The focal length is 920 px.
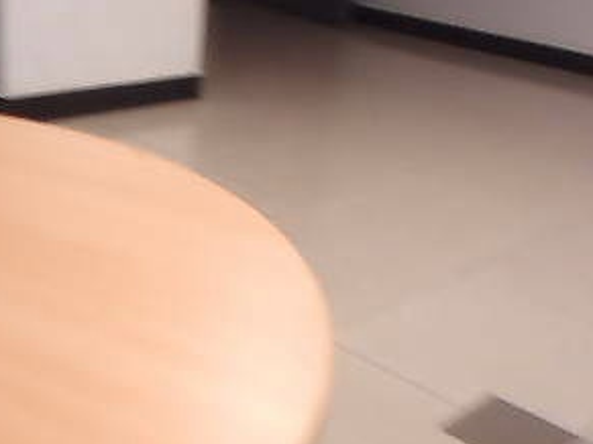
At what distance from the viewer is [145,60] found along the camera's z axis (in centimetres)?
367.2

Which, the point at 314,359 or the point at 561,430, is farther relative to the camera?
the point at 561,430

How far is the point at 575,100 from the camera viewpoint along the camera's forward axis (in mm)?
4357

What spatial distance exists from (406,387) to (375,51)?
3.21 m

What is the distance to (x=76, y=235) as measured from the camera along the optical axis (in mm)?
624

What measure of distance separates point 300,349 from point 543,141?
135.22 inches

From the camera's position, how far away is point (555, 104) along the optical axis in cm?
426.5

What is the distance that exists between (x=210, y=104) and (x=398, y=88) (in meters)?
0.96

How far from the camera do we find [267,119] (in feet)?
12.21

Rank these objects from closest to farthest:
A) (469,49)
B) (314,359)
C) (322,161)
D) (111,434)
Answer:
1. (111,434)
2. (314,359)
3. (322,161)
4. (469,49)

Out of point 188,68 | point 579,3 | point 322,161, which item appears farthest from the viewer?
point 579,3

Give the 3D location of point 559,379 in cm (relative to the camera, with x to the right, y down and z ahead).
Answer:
(58.5, 35.3, 208.2)

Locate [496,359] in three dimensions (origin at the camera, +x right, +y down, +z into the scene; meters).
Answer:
(0.457, 0.316, 2.133)

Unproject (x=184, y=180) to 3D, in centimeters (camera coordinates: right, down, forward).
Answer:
(-9.1, -3.4, 74.9)

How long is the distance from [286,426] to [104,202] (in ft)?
0.99

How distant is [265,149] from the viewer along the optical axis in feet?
11.14

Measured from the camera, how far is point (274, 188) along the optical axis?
9.915 ft

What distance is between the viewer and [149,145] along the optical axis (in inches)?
129.94

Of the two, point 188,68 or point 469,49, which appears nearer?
point 188,68

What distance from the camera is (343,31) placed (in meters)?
5.24

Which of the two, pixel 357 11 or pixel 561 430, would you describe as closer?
pixel 561 430

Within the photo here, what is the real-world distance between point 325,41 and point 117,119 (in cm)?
180.7

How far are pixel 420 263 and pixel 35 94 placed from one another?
5.266 feet
